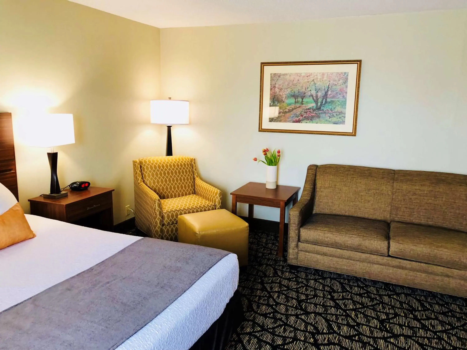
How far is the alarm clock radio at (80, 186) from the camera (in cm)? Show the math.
Edges: (68, 186), (89, 186)
Real size ~ 19.8 cm
Size in the image = 89 - 68 = 21 px
Focal length ~ 360 px
Depth = focal length * real size / size in the image = 360 * 19.8 / 21 = 339.4 cm
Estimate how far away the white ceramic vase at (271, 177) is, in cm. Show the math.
Edges: (271, 165), (271, 189)
Real size ~ 25.2 cm
Size in the image = 189 - 165 = 24 px
Depth = focal length * real size / size in the image = 360 * 25.2 / 24 = 378.0 cm
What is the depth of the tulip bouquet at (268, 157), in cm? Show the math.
Edges: (253, 157), (279, 161)
Real size ~ 28.5 cm
Size in the image = sqrt((279 - 253)**2 + (161 - 157)**2) = 26 px
Depth = focal length * real size / size in the image = 360 * 28.5 / 26 = 394.6 cm
